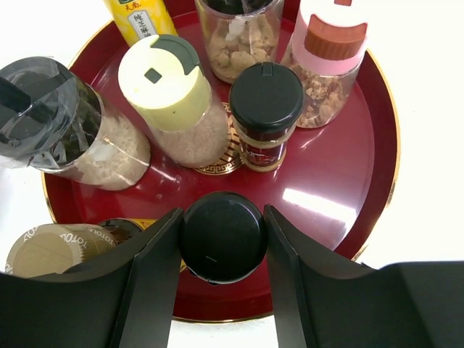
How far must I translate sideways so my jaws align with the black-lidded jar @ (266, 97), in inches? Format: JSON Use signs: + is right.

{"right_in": 0.9}

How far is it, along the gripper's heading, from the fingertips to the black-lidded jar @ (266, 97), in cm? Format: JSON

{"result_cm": 4.8}

